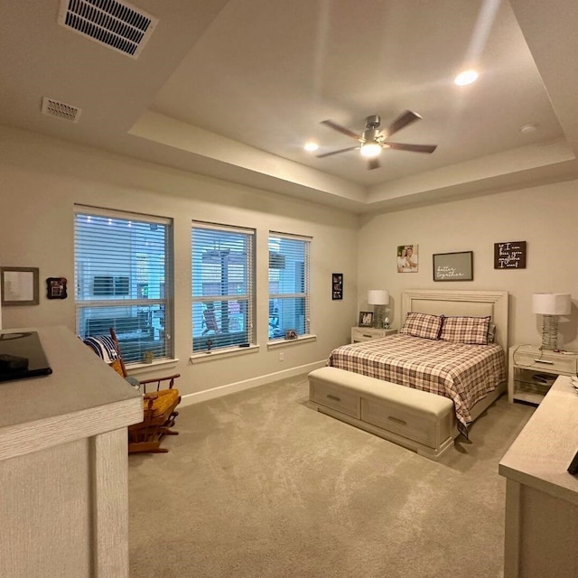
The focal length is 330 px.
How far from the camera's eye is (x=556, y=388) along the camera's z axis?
77.9 inches

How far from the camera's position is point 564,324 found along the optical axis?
3.80 meters

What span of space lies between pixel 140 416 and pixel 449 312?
4717 millimetres

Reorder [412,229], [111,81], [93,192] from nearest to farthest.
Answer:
[111,81]
[93,192]
[412,229]

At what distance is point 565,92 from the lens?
7.02 feet

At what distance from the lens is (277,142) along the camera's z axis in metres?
3.47

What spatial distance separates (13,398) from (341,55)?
2.47 m

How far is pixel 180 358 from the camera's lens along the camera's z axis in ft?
11.8

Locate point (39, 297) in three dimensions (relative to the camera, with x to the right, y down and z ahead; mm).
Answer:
(-2104, 72, 2758)

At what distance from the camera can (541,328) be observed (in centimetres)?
394

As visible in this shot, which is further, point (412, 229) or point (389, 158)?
point (412, 229)

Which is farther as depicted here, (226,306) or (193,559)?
(226,306)

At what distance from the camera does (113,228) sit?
3.23 meters

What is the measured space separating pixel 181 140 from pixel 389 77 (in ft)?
6.09

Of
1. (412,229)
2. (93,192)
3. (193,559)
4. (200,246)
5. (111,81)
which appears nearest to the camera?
(193,559)

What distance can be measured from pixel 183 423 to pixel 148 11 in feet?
10.2

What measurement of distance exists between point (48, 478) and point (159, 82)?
2.26m

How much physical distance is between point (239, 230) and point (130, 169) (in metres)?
1.38

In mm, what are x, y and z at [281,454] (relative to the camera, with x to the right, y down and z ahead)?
(-62, 1328, 2623)

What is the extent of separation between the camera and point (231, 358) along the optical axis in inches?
159

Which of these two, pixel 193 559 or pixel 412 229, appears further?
pixel 412 229

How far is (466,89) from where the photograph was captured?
252cm

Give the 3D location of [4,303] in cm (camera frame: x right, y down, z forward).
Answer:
(-227, 12, 262)
